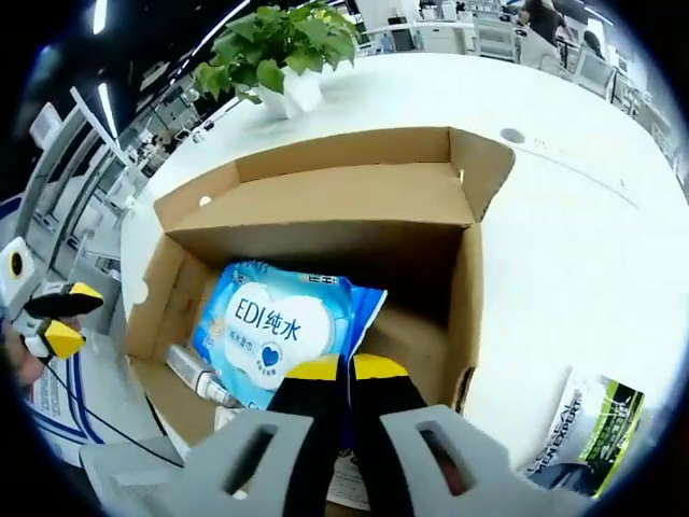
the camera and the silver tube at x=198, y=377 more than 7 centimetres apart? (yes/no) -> Yes.
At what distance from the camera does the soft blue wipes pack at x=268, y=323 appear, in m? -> 0.15
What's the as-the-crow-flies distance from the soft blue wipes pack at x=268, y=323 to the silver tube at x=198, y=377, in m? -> 0.11
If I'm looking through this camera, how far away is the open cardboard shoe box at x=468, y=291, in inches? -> 3
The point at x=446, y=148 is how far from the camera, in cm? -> 20
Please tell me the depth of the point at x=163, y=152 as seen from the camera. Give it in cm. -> 331
